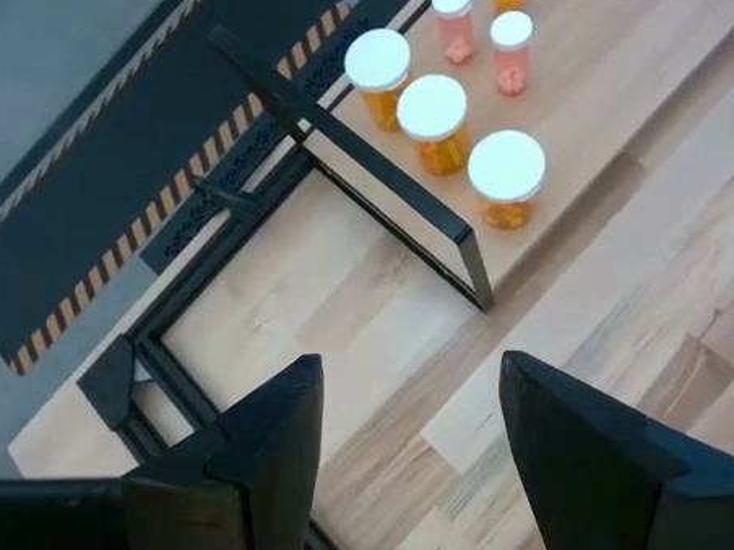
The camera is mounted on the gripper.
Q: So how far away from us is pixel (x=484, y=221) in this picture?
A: 38.1 cm
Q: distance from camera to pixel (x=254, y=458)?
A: 6.3 cm
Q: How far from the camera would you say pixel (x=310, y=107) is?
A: 28.1 cm
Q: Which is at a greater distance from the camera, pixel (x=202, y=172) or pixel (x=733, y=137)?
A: Pixel (x=202, y=172)
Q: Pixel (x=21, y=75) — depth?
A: 185.5 cm
